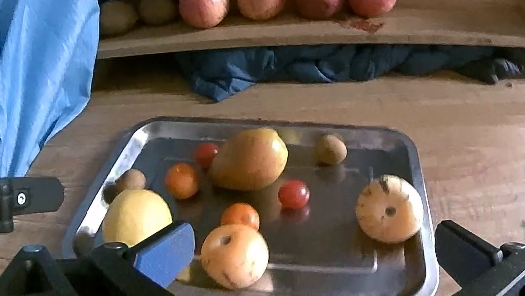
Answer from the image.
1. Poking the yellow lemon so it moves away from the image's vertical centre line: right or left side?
right
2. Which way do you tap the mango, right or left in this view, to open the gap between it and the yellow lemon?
right
